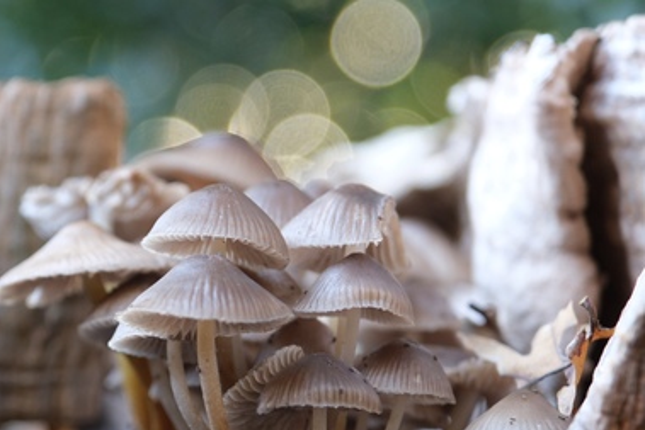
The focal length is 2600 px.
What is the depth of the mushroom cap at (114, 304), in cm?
52.0
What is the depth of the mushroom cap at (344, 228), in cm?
50.7
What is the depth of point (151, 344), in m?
0.525
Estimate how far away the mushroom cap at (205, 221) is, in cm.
50.7
